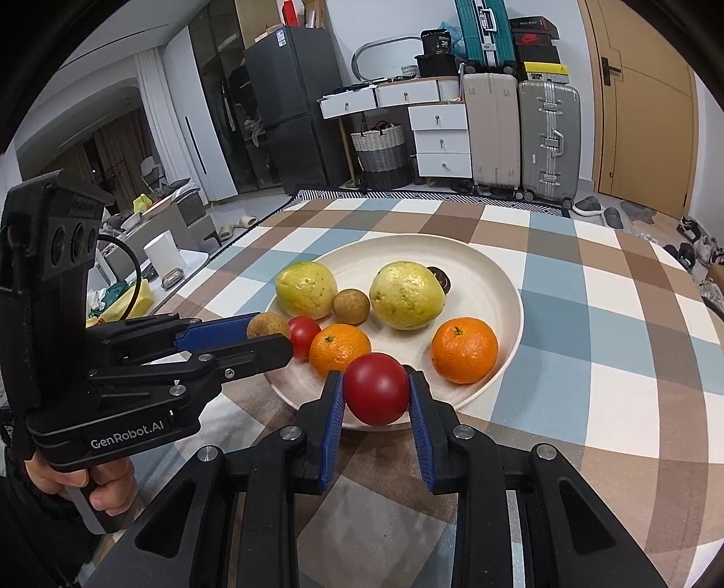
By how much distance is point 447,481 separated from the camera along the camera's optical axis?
0.215 feet

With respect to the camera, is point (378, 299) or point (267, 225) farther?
point (267, 225)

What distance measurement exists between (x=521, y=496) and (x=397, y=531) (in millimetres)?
87

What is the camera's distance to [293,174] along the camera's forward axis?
213.7 cm

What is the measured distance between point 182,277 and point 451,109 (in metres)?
1.631

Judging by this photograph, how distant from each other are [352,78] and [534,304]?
94.41 inches

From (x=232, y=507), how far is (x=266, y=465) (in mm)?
22

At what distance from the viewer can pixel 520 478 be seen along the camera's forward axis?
0.063 m

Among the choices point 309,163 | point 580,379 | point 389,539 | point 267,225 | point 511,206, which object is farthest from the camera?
point 309,163

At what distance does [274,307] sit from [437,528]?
0.686 feet

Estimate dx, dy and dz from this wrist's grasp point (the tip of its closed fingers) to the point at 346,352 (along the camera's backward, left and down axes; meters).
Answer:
(-0.044, 0.019, -0.012)

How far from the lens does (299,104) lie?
1.603 m

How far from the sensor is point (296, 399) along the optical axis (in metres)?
0.169

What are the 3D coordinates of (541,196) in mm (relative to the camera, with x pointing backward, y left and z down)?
(-1362, -1006, -704)

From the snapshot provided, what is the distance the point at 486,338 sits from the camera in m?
0.160

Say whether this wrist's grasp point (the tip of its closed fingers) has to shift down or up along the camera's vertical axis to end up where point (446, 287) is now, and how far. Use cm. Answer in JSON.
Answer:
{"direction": "up", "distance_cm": 5.8}

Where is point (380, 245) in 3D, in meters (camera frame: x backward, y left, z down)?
(-0.286, -0.005, -0.071)

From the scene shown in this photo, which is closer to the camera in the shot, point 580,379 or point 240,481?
point 240,481

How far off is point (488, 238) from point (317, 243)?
22.5 cm

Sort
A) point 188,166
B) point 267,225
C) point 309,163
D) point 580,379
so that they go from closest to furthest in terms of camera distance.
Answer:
point 580,379
point 267,225
point 309,163
point 188,166

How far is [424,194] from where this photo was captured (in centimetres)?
171.3

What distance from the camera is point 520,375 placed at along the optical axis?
0.171 meters

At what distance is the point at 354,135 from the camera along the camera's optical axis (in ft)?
5.523

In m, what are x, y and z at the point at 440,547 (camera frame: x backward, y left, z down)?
(-0.104, -0.034, 0.123)

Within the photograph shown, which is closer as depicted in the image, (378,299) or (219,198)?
(378,299)

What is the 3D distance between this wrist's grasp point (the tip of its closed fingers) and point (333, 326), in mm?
70

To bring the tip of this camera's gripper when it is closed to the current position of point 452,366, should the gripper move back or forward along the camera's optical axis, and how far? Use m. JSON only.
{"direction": "forward", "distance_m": 0.032}
